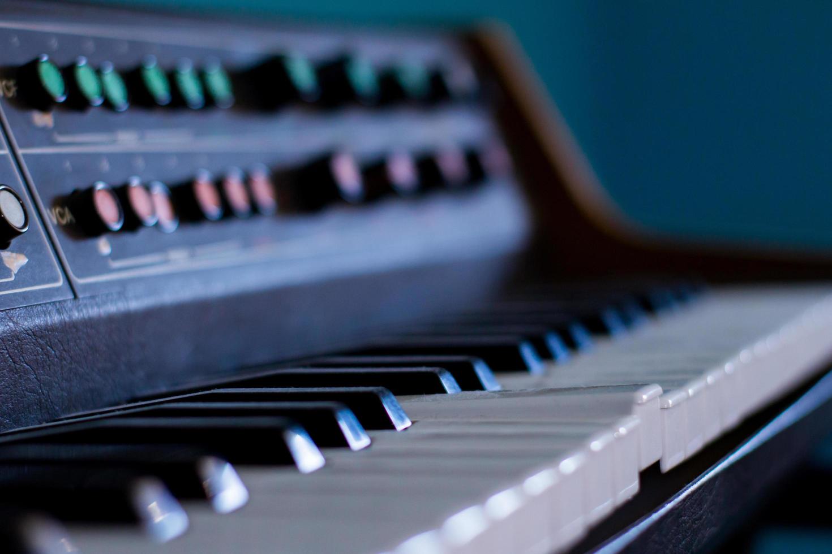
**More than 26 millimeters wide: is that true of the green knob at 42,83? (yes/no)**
No.

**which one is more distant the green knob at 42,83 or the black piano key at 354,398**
green knob

